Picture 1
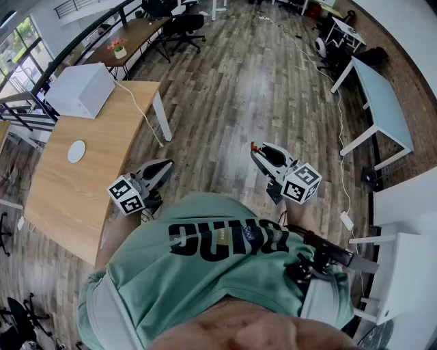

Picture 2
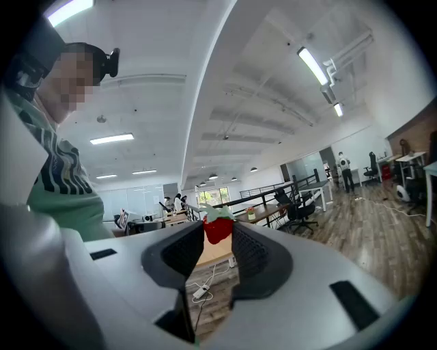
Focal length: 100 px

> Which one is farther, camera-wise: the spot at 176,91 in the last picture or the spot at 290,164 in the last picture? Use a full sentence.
In terms of distance to the camera, between the spot at 176,91 in the last picture and the spot at 290,164 in the last picture the larger belongs to the spot at 290,164 in the last picture.
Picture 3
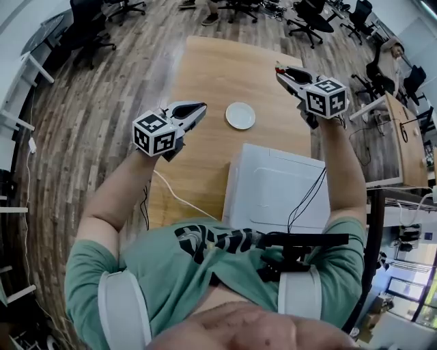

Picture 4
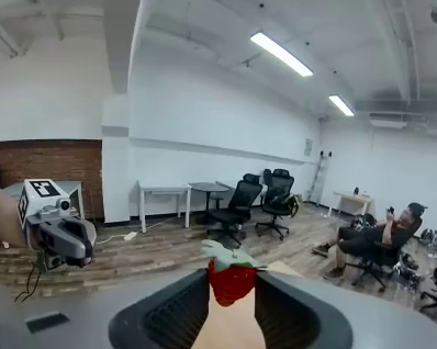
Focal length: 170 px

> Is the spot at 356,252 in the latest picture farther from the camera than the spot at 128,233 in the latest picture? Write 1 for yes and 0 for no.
0
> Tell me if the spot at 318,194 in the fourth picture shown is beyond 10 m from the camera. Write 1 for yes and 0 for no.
0
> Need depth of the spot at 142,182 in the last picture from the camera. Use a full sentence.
The depth of the spot at 142,182 in the last picture is 2.75 m.
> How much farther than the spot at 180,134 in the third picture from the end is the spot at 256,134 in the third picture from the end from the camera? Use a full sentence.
Measured from the camera, the spot at 256,134 in the third picture from the end sits behind the spot at 180,134 in the third picture from the end by 1.44 m.
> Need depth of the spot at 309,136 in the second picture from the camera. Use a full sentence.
The spot at 309,136 in the second picture sits 4.53 m from the camera.
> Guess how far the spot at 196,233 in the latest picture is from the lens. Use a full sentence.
Looking through the camera, the spot at 196,233 in the latest picture is about 2.65 m away.
